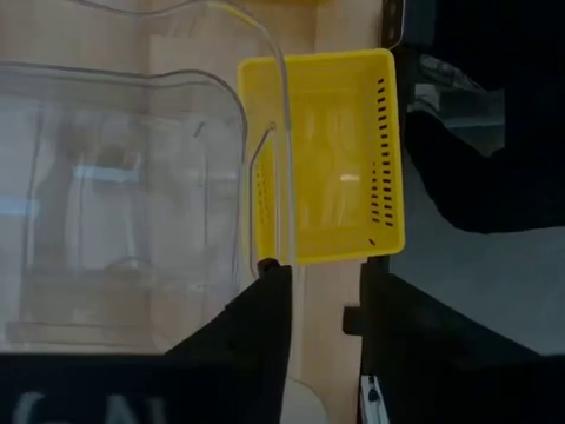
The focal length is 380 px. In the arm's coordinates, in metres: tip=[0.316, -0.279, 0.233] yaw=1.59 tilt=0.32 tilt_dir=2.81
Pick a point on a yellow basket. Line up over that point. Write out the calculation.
Yellow basket: at (341, 83)
Going straight down, the gripper lands at: (278, 224)
Error right in the picture: about 0.056 m
Error up in the picture: about 0.123 m
Picture right, in the arm's axes = (cos(yaw), sin(yaw)) = (cos(1.59), sin(1.59)) = (-0.019, 1.000)
Picture up, in the arm's axes = (-sin(yaw), cos(yaw)) = (-1.000, -0.019)
Move = error right * picture right + error up * picture up = 0.056 * (-0.019, 1.000) + 0.123 * (-1.000, -0.019) = (-0.124, 0.054) m
Target = tip + move = (0.316, -0.279) + (-0.124, 0.054) = (0.192, -0.225) m
Distance to move = sqrt((-0.124)^2 + 0.054^2) = 0.135 m
Lined up before moving (within 0.02 m)? 0.135 >= 0.02, so no
